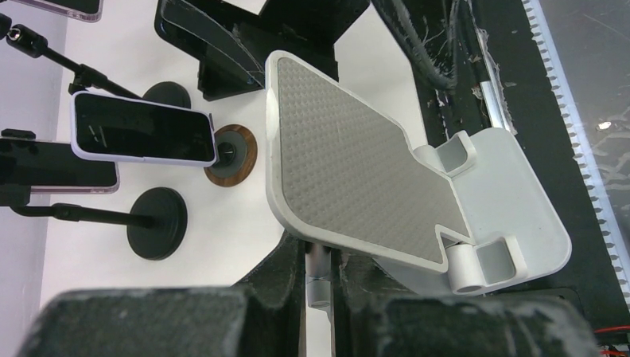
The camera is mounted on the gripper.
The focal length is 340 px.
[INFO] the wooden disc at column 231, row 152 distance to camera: 50 cm
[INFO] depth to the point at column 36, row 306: 62 cm
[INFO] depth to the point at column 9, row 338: 58 cm
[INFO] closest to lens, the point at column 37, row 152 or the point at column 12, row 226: the point at column 37, row 152
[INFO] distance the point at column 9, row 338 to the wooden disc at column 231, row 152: 50 cm
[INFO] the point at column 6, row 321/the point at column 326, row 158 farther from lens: the point at column 6, row 321
